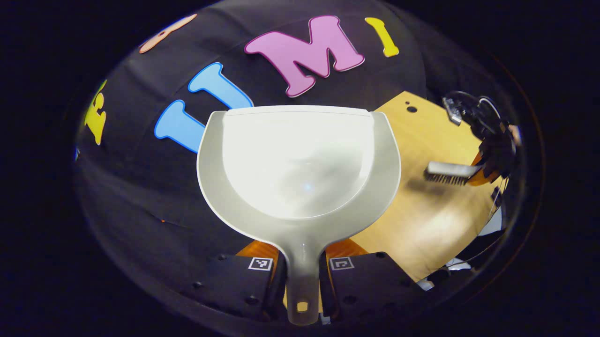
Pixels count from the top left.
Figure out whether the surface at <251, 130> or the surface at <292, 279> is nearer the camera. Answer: the surface at <292, 279>
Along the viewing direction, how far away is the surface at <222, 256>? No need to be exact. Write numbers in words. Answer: seven centimetres
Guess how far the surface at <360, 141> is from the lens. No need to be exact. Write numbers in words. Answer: fourteen centimetres
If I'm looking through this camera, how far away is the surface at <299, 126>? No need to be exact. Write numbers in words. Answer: fourteen centimetres
